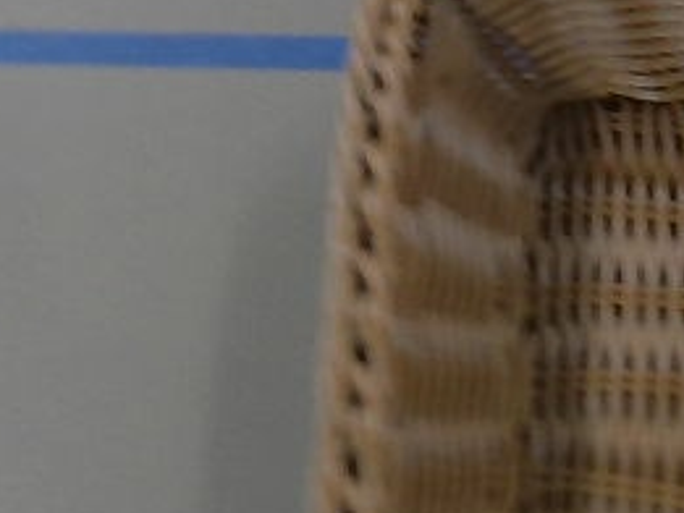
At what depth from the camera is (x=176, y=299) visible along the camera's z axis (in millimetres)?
338

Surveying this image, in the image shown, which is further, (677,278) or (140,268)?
(140,268)

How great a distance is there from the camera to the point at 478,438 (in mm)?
284

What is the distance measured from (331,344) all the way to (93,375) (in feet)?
0.352

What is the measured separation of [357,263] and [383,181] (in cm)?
1.8

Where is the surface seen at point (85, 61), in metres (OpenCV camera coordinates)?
(-0.075, -0.057, 0.354)

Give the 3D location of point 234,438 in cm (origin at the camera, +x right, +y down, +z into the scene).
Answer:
(-2.9, 4.8, 33.0)

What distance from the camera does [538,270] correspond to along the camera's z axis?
30.5 cm

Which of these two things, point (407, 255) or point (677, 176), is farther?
point (677, 176)

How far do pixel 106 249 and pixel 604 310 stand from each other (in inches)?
5.50

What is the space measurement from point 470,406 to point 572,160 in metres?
0.070

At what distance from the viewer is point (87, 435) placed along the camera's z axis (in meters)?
0.340

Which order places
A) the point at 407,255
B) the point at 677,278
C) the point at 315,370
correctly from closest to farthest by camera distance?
the point at 407,255, the point at 677,278, the point at 315,370

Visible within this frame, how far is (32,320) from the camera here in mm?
348

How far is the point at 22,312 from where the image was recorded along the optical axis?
34.9 centimetres

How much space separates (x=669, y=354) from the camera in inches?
11.54

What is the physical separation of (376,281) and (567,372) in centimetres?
6.8

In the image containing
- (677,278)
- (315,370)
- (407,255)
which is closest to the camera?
(407,255)

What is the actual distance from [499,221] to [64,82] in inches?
5.49

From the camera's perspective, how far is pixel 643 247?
0.297 metres

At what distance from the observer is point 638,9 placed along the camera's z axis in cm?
27.3

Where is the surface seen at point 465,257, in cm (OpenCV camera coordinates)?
(2.9, 0.0, 28.3)

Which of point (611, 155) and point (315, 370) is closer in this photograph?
point (611, 155)
